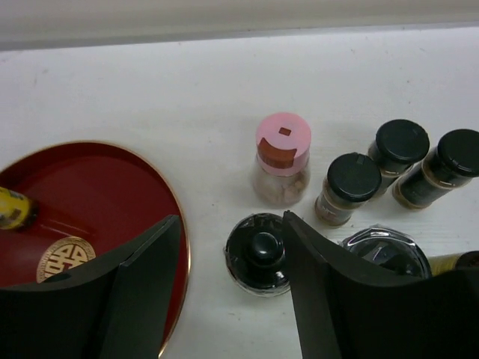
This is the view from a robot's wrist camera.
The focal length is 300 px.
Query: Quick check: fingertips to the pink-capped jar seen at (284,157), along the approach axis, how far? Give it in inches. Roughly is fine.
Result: The forward distance from the fingertips along the gripper's axis to the pink-capped jar seen at (284,157) is 3 inches.
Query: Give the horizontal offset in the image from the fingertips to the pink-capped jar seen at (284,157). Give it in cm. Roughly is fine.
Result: The lateral shift required before the jaws line up with the pink-capped jar seen at (284,157) is 4 centimeters right.
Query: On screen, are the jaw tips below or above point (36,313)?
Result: In the photo, the jaw tips are above point (36,313).
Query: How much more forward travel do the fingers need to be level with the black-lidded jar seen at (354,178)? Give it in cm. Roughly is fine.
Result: Only counting the approach direction, the black-lidded jar seen at (354,178) is forward of the fingertip plane by 7 centimeters.
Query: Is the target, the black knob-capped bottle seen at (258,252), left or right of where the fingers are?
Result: To grasp the black knob-capped bottle seen at (258,252), the jaws have to slide right.
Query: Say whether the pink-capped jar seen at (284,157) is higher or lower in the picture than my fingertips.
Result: In the picture, the pink-capped jar seen at (284,157) appears higher than the fingertips.
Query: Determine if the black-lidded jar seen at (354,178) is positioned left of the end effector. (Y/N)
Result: N
